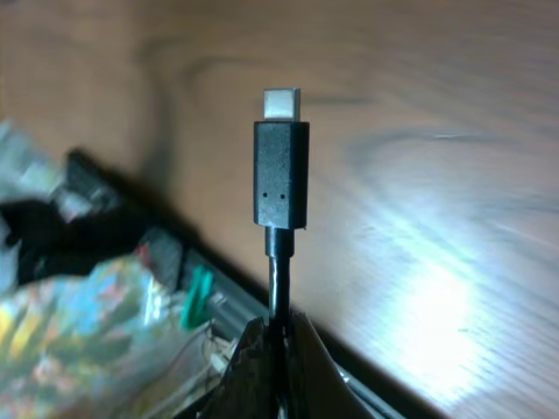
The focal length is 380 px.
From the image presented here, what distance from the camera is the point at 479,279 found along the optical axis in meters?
0.251

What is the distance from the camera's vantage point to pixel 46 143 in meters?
0.660

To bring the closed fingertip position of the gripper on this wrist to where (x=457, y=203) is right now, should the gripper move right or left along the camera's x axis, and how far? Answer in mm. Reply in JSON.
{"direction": "right", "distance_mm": 120}

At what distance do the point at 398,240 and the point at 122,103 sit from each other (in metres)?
0.384

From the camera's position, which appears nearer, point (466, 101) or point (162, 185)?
point (466, 101)

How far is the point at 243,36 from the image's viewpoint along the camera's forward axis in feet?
1.098

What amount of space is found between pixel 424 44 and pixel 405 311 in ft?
0.618

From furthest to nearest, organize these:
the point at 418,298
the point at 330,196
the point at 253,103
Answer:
the point at 253,103 → the point at 330,196 → the point at 418,298

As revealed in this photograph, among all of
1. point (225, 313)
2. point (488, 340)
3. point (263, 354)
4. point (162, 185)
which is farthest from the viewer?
point (162, 185)

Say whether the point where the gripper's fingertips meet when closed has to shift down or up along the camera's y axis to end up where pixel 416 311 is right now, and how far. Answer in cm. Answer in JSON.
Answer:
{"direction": "down", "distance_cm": 4.1}

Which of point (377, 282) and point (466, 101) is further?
point (377, 282)

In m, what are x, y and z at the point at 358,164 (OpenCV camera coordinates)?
(0.060, -0.034, 0.290)

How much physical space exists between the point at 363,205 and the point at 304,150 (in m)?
0.213

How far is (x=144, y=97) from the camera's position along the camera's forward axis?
1.463 ft

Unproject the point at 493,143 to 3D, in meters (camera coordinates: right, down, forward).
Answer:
(0.130, -0.040, 0.232)

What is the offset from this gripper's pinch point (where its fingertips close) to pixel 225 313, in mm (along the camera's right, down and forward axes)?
(-53, 74, 296)

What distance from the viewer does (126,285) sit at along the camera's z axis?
0.446 m

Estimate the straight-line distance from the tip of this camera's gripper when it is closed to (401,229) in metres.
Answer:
0.206

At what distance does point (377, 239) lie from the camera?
291 millimetres

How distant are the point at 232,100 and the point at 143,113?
15.3 centimetres

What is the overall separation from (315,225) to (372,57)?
139mm

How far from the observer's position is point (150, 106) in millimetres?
441

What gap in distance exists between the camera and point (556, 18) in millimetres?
203

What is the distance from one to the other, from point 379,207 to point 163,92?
0.915 ft

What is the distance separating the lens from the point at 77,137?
57.7cm

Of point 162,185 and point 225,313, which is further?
point 162,185

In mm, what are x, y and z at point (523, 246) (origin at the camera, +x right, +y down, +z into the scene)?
(148, 22, 232)
